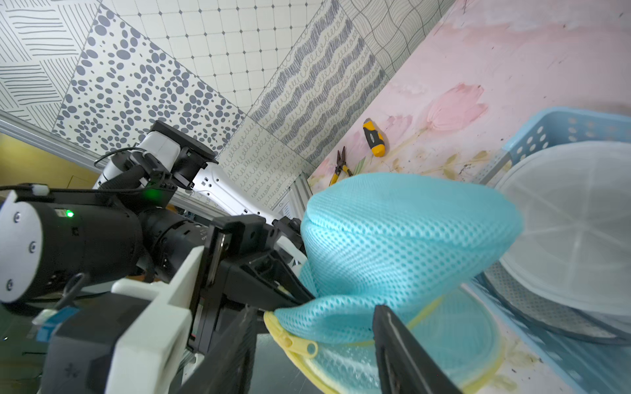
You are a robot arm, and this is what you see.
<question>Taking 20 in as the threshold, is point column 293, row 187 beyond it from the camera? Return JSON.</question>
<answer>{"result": true}</answer>
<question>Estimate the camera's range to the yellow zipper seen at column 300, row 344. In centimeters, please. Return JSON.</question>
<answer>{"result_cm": 13.5}</answer>
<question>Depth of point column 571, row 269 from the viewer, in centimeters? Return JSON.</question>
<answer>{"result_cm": 21.9}</answer>
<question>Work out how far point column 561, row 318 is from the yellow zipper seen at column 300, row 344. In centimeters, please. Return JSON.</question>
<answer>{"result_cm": 28.6}</answer>
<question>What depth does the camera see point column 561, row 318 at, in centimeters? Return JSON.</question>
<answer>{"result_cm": 23.0}</answer>
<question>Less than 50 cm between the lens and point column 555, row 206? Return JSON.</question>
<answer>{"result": true}</answer>
